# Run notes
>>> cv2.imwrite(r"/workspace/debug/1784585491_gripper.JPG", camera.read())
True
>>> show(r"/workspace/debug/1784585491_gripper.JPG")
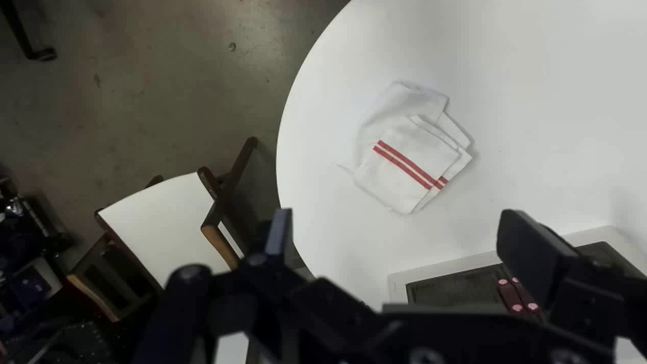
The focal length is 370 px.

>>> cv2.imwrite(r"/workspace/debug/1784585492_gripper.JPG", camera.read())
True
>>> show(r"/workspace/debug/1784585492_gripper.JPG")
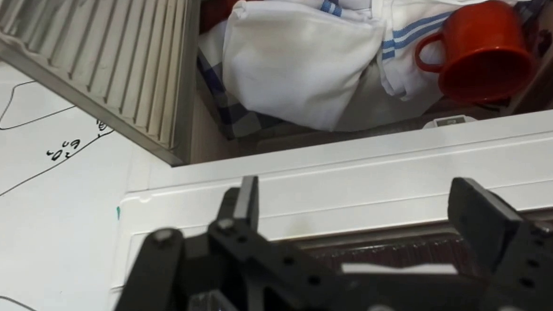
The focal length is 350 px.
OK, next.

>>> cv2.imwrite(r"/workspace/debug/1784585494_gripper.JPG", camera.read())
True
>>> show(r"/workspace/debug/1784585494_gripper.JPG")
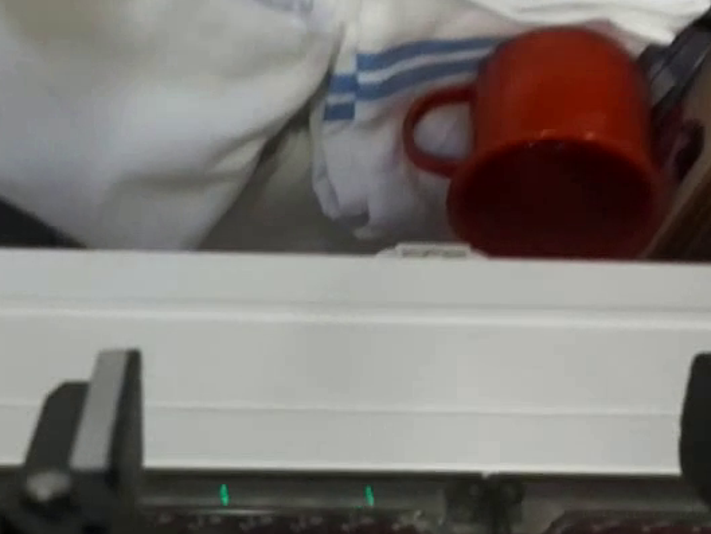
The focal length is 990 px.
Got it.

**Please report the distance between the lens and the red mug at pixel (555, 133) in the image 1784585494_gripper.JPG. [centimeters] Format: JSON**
{"value_cm": 41.3}

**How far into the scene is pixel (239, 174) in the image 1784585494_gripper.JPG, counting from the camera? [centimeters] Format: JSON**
{"value_cm": 44.6}

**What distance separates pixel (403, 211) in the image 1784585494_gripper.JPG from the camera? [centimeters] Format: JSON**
{"value_cm": 48.4}

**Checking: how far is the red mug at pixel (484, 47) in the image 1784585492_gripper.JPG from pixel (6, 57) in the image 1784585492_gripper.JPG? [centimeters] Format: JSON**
{"value_cm": 36.9}

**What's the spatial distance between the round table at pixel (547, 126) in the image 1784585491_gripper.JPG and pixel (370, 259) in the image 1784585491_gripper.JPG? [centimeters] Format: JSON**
{"value_cm": 43.7}

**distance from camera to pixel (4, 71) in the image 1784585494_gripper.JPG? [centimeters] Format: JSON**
{"value_cm": 41.0}

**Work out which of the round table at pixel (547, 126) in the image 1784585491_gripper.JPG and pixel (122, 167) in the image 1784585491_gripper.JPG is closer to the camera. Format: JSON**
{"value": "round table at pixel (547, 126) in the image 1784585491_gripper.JPG"}

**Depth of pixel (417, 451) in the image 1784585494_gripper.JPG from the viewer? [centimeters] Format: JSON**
{"value_cm": 23.1}

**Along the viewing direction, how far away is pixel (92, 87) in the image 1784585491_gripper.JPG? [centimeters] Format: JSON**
{"value_cm": 152.3}

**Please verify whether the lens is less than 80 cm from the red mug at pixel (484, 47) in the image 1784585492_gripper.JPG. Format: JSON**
{"value": true}

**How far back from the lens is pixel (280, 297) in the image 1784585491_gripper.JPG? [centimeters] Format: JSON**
{"value_cm": 9.7}

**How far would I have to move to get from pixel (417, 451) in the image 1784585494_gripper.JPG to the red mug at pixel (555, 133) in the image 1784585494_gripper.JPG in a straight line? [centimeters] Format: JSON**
{"value_cm": 21.6}

